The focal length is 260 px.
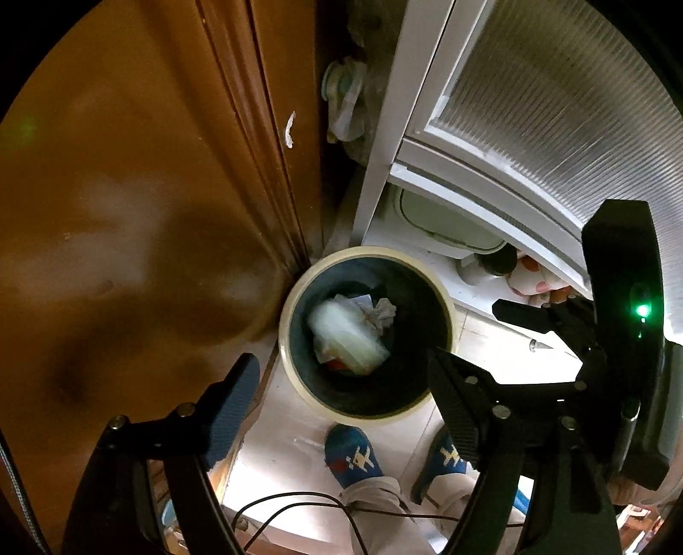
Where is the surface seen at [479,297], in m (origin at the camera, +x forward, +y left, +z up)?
(0.509, -0.298, -0.018)

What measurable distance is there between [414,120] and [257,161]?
4.26 inches

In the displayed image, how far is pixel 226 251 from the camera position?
146 millimetres

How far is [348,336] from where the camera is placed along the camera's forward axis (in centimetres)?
46.3

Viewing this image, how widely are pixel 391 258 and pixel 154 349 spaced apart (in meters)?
0.319

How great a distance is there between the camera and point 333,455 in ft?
1.654

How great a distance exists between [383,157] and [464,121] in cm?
7.7

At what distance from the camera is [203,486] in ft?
0.144

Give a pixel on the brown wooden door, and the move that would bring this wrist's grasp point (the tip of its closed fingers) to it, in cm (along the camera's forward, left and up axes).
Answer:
(141,205), offset (-6.5, 6.6, 6.3)

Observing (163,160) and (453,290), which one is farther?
(453,290)

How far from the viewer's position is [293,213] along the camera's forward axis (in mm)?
239

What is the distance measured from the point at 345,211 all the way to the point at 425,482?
0.643m

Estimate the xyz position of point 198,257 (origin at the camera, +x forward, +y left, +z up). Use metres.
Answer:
(0.118, 0.071, 0.016)

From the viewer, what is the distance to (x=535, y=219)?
17.4 cm

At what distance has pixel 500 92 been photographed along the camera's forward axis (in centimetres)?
10.3

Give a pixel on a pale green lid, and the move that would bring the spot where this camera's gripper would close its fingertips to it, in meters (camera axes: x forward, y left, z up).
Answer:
(444, 222), offset (0.192, -0.138, 0.123)

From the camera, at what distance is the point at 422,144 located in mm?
169

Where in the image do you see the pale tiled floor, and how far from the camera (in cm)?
(499, 354), 56.0 cm

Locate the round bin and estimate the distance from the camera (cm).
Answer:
[299, 380], 30.3 cm

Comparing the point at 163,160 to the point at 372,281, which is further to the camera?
the point at 372,281

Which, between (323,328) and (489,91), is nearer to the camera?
(489,91)
